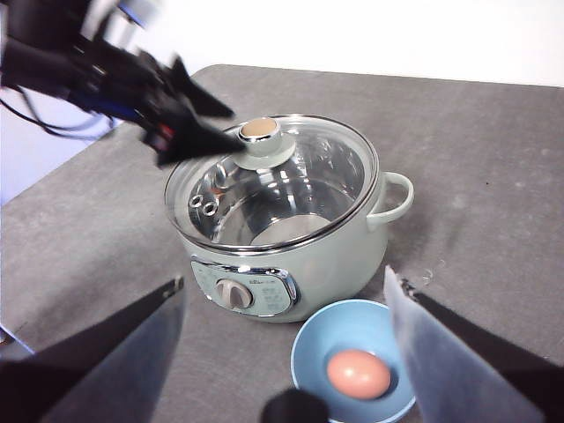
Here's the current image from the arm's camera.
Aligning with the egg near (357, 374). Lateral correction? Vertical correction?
I'd say 0.062 meters right and 0.197 meters down.
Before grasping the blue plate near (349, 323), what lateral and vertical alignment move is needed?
I'd say 0.062 meters right and 0.180 meters down.
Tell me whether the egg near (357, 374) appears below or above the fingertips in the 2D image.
The egg near (357, 374) appears below the fingertips in the 2D image.
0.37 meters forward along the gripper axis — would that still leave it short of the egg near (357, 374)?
no
